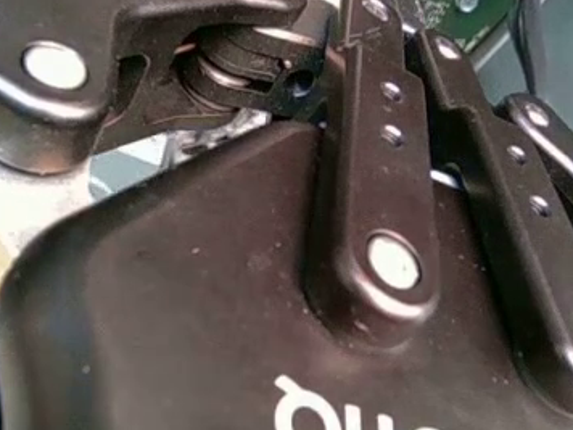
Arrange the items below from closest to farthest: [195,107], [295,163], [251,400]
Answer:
[251,400] → [295,163] → [195,107]

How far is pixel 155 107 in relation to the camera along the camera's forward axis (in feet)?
0.330

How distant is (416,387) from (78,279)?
33mm

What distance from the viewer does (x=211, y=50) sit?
10.2 centimetres

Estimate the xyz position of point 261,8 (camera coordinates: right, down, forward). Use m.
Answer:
(-0.004, -0.032, 0.097)

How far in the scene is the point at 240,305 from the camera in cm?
6.0

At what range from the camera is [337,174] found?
0.234 ft

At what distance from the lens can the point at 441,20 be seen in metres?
0.232

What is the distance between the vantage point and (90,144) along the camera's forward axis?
0.234 feet

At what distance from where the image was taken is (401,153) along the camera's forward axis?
0.079 m

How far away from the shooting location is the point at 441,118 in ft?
0.323

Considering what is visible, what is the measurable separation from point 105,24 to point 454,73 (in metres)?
0.059

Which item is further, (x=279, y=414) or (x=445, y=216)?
(x=445, y=216)

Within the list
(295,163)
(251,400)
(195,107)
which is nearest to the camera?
(251,400)

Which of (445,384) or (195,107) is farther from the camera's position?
(195,107)

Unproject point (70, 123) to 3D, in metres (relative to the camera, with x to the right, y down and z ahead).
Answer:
(-0.022, -0.009, 0.065)

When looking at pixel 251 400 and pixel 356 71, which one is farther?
pixel 356 71

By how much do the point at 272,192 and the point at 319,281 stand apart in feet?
0.047

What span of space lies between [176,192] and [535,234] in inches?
1.69

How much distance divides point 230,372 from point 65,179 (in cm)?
3.2

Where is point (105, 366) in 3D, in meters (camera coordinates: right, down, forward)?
(-0.014, 0.012, 0.051)

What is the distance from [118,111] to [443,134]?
4.9 centimetres

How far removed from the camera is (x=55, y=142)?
6.7 cm
